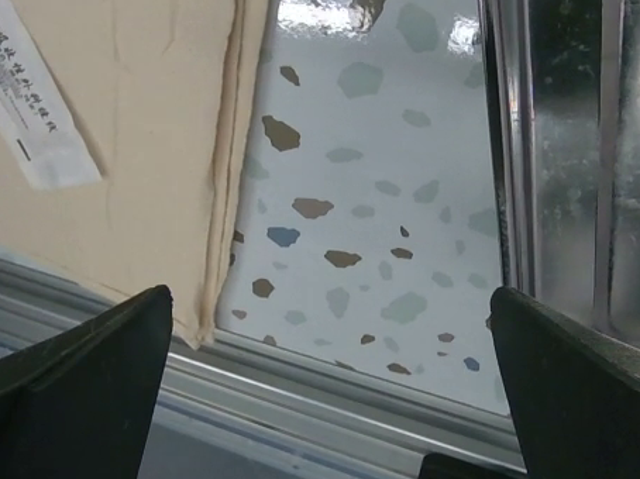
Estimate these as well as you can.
dist point [302, 61] to point [384, 144]? Report lengths in cm.
4.7 cm
Figure out the depth difference between point [66, 241] and the closer point [384, 178]
Report lengths in cm.
10.5 cm
Tell me if point [302, 61] is nearer to the camera than 46 cm. Yes or no?
yes
What's the distance to point [384, 144] from the camera position? Report lengths in cm.
23.0 cm
how far away is point [103, 150] from the camera in this shot
Report lengths in cm.
28.7 cm
